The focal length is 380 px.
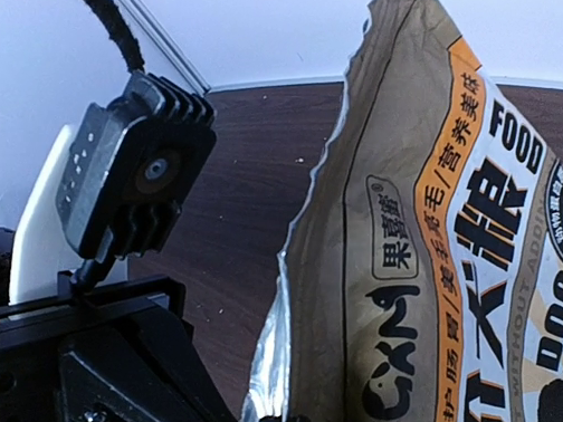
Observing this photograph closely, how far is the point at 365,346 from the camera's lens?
106mm

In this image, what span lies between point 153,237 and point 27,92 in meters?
0.667

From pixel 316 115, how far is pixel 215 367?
399mm

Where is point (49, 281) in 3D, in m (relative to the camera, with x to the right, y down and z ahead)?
(-0.081, 0.024, 0.114)

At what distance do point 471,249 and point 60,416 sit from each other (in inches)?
6.36

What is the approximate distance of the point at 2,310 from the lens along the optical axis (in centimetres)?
9.6

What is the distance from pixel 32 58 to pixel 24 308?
0.679 meters

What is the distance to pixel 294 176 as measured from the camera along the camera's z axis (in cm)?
52.8

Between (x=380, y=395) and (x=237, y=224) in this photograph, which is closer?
(x=380, y=395)

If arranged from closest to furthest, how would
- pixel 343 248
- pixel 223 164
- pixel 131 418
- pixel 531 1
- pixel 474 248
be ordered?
pixel 131 418
pixel 343 248
pixel 474 248
pixel 531 1
pixel 223 164

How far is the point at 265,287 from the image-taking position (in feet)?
1.450

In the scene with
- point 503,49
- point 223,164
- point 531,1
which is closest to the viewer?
point 531,1

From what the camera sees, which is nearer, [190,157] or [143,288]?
[190,157]

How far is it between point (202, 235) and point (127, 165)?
0.467 metres

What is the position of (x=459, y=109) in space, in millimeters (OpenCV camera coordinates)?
(72, -41, 139)

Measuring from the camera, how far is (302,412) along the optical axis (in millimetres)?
88

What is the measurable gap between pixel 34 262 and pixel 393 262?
119mm

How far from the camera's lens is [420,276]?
117 mm

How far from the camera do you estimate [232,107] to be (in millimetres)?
726

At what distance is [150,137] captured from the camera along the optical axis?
92 mm

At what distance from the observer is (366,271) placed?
114 millimetres

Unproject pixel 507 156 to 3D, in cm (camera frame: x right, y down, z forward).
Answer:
(9.9, -2.5, 14.5)

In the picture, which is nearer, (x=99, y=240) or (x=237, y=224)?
(x=99, y=240)
